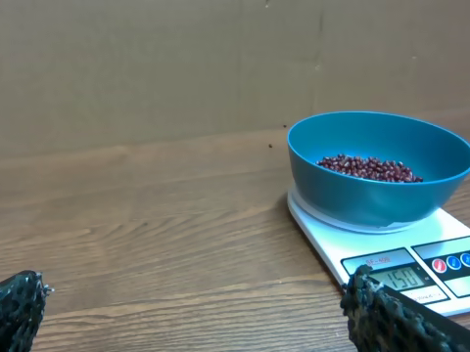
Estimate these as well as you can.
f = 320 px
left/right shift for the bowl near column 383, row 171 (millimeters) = 213 to the right
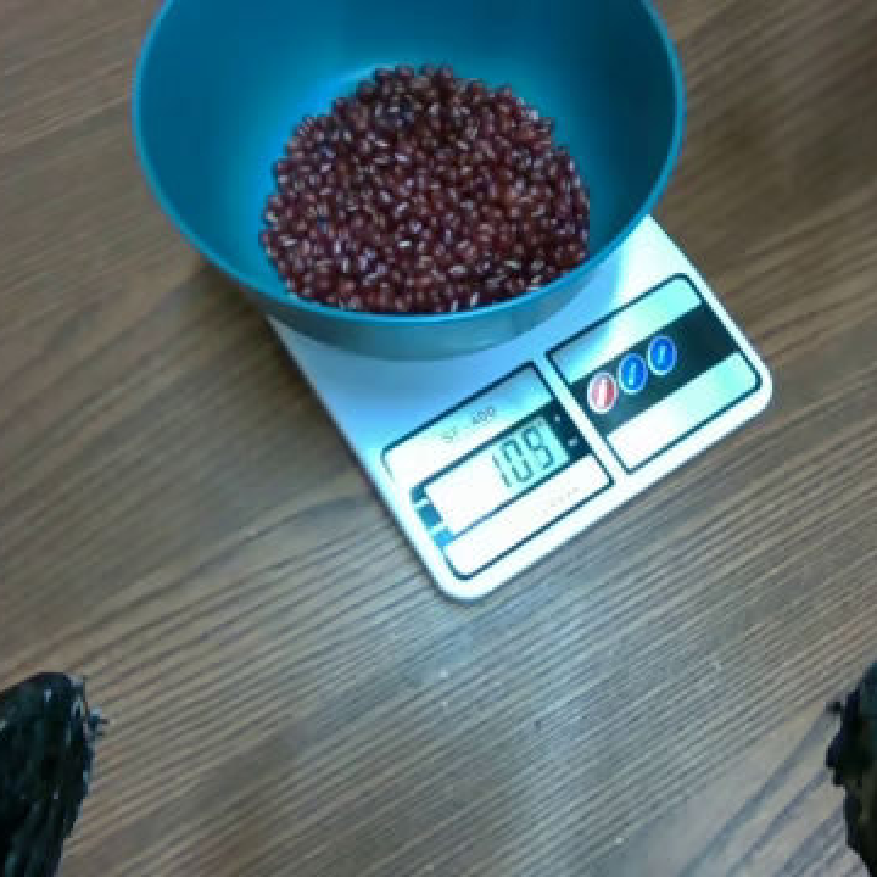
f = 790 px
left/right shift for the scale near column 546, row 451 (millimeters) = 26 to the right
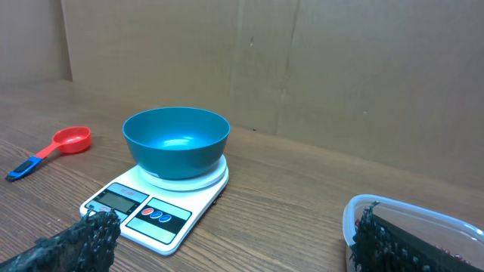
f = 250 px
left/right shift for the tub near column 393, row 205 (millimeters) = 194 to the right
